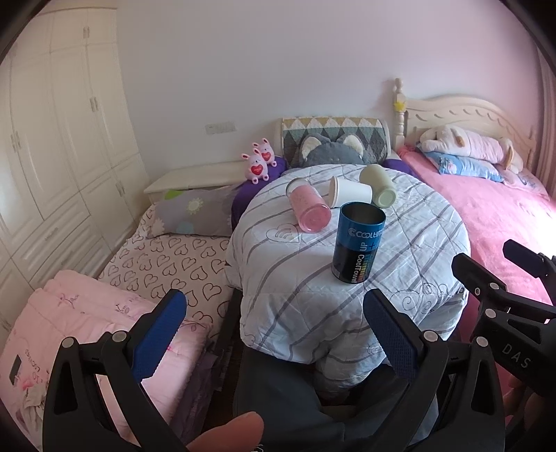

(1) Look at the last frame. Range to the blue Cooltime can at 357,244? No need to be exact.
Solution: about 263 millimetres
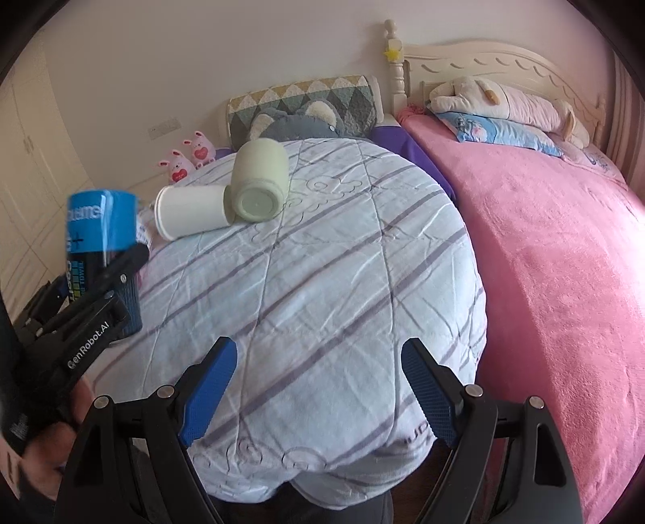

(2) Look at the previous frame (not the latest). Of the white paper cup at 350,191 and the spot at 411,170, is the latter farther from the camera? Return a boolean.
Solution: true
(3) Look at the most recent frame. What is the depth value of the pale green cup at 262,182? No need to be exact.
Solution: about 250 millimetres
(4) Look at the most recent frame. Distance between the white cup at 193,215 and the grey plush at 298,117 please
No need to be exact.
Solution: about 787 millimetres
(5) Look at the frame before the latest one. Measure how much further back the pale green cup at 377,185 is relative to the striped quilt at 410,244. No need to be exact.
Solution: about 96 millimetres
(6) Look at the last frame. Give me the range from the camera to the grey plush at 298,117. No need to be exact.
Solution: about 825 millimetres
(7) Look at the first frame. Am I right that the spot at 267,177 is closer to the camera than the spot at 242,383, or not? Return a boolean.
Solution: false
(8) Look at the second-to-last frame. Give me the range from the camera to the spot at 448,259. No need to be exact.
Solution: about 296 millimetres
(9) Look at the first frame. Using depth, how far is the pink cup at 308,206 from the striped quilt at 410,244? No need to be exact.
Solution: about 215 millimetres
